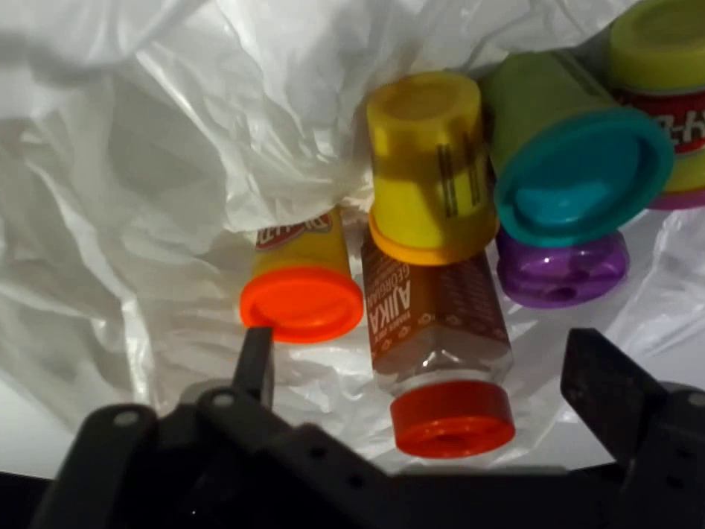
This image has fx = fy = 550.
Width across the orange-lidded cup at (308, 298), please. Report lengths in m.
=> 0.045 meters
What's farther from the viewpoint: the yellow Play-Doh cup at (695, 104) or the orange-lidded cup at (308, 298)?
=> The orange-lidded cup
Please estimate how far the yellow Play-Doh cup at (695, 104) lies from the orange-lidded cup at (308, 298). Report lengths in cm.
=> 14.0 centimeters
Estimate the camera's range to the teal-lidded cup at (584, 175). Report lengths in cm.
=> 16.3 centimeters
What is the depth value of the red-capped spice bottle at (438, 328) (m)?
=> 0.202 meters
